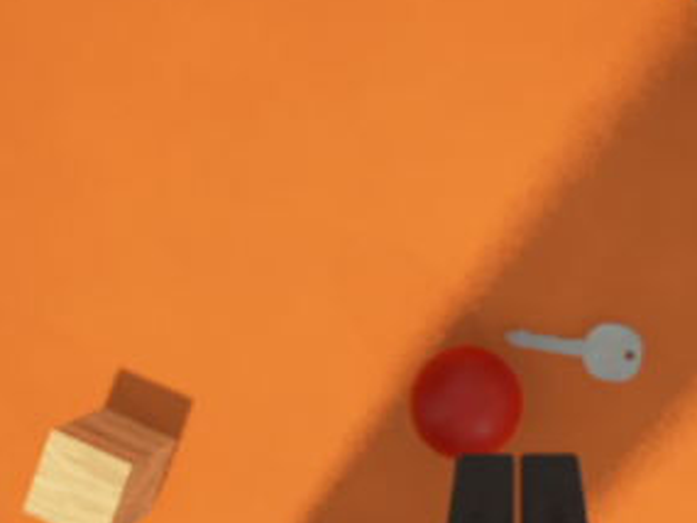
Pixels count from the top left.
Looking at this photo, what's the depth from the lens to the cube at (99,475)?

37.3 cm

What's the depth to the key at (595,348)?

34.3 cm

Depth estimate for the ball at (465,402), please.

32.1 cm

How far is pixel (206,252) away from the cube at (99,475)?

9.4 cm

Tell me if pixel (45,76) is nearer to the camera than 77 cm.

yes

